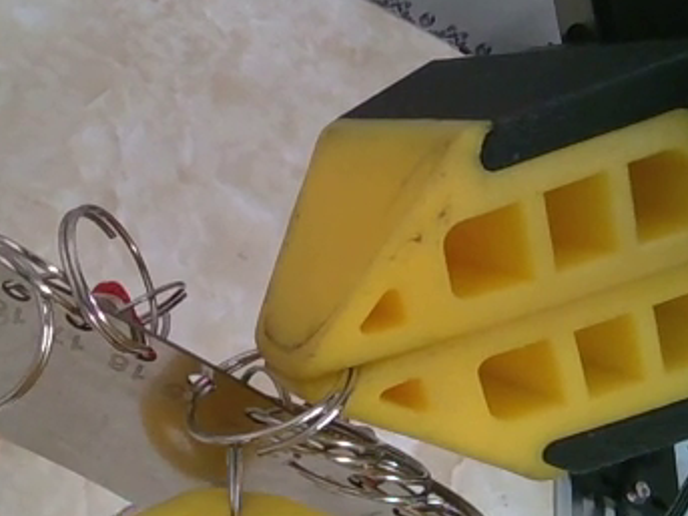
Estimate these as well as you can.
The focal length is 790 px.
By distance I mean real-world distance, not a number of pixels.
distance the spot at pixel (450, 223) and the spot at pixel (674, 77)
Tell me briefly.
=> 3.1 cm
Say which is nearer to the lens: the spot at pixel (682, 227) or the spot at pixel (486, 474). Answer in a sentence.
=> The nearer one is the spot at pixel (682, 227).
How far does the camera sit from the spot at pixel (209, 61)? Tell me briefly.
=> Approximately 50.6 cm.
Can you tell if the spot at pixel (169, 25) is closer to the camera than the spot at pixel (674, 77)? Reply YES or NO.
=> NO
